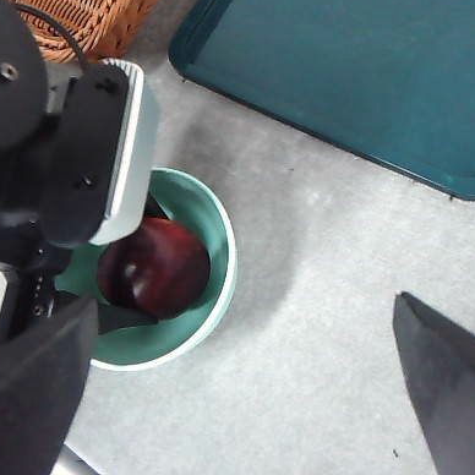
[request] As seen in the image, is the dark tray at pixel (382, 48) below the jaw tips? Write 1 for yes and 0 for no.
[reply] 0
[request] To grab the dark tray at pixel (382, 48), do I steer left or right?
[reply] right
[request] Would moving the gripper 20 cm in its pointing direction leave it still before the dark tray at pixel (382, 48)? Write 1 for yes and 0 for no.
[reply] 1
